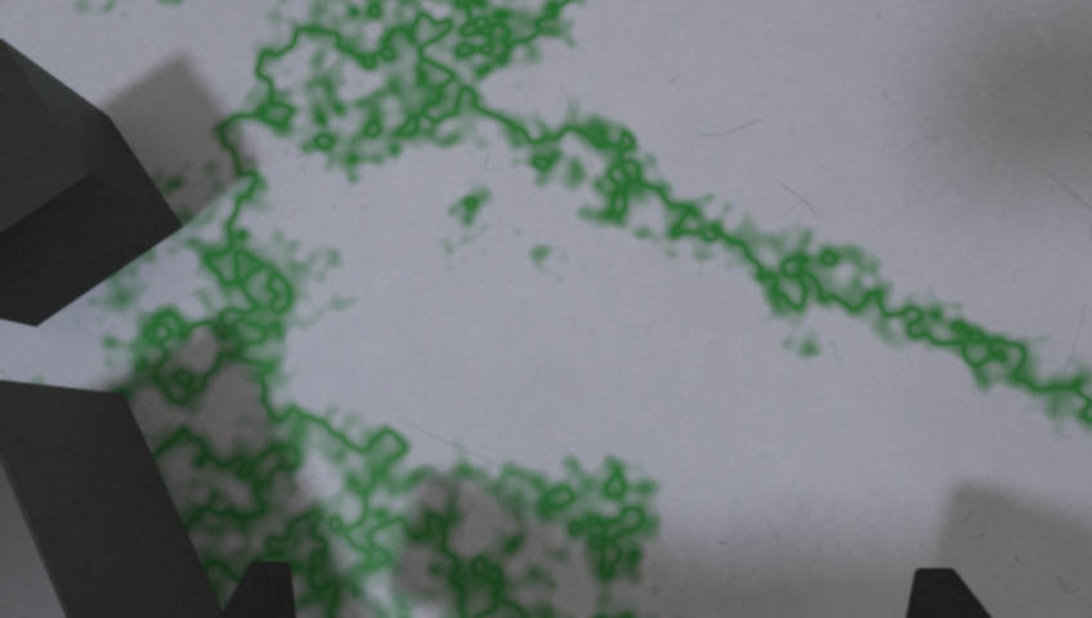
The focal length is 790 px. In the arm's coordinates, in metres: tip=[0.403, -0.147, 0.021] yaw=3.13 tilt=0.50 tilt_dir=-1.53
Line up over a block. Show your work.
Block: at (66, 195)
Where the gripper would land: (593, 582)
Error right in the image ≈ -0.091 m
Error up in the image ≈ 0.066 m
Image right, in the arm's axes = (cos(yaw), sin(yaw)) = (cos(3.13), sin(3.13)) = (-1.000, 0.012)
Image up, in the arm's axes = (-sin(yaw), cos(yaw)) = (-0.012, -1.000)
Move = error right * image right + error up * image up = -0.091 * (-1.000, 0.012) + 0.066 * (-0.012, -1.000) = (0.090, -0.067) m
Goal = tip + move = (0.403, -0.147) + (0.090, -0.067) = (0.493, -0.214) m
Length of the move = sqrt(0.090^2 + (-0.067)^2) = 0.112 m
Lined up before the move (within 0.02 m)? 0.112 >= 0.02, so no
